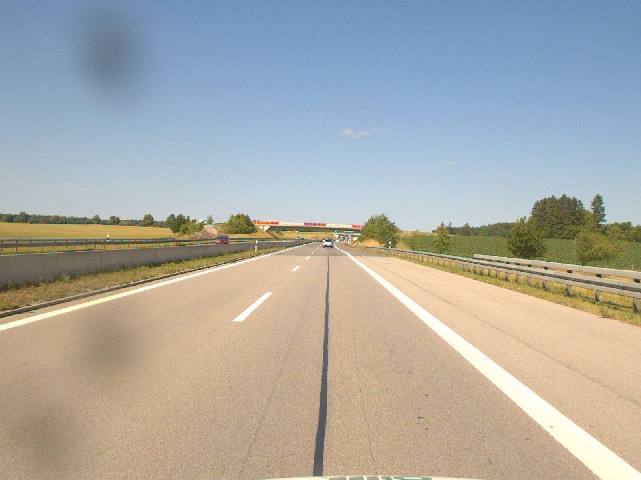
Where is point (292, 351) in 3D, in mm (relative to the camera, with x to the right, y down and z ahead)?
(-382, 1443, 8828)

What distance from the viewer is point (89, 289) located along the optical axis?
17719 millimetres

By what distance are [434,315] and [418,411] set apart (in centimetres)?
732

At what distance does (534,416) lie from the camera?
19.2 feet

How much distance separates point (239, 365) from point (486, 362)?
312 cm

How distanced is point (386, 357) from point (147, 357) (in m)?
3.03

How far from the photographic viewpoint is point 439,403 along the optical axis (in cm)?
601

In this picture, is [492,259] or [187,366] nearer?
[187,366]

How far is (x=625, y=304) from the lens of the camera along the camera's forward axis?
15510 millimetres

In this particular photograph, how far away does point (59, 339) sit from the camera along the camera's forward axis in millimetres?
9564

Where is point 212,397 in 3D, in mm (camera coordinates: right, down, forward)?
(-1025, 1428, 6186)

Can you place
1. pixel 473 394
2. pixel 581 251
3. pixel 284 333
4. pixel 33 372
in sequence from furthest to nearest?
pixel 581 251
pixel 284 333
pixel 33 372
pixel 473 394

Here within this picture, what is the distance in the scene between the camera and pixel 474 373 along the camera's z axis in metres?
7.36

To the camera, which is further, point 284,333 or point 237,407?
point 284,333

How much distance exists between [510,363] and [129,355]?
4789 millimetres

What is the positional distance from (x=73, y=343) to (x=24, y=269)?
28.0 feet

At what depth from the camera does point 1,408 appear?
19.1 feet

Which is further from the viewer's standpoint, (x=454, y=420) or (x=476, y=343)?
(x=476, y=343)

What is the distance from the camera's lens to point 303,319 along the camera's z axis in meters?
12.1

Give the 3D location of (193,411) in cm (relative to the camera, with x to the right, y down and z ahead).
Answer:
(-108, 139, 555)

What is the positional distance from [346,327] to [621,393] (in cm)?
530

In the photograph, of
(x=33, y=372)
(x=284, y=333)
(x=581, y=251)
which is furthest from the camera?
(x=581, y=251)

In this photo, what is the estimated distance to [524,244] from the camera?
76.3 metres
